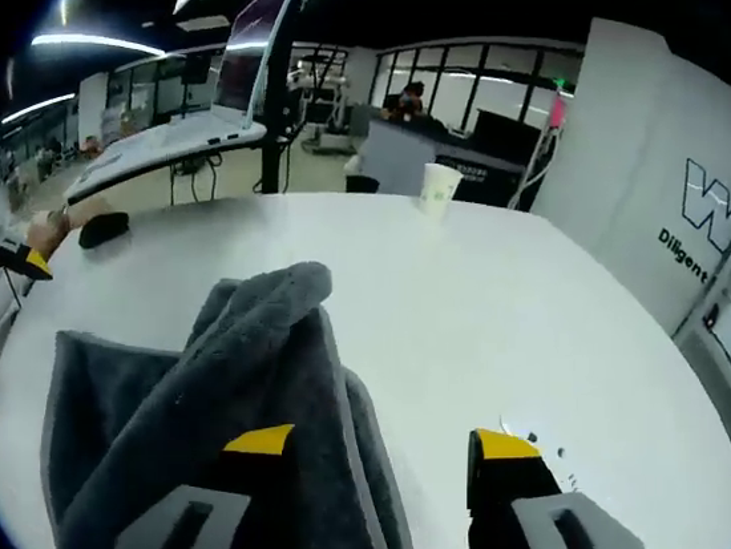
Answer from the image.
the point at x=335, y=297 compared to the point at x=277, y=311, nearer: The point at x=277, y=311.
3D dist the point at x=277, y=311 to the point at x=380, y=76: 668.5 centimeters.
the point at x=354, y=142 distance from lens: 417.6 centimeters.
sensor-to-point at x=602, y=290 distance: 44.0 centimeters.
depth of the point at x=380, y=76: 512.3 centimeters.
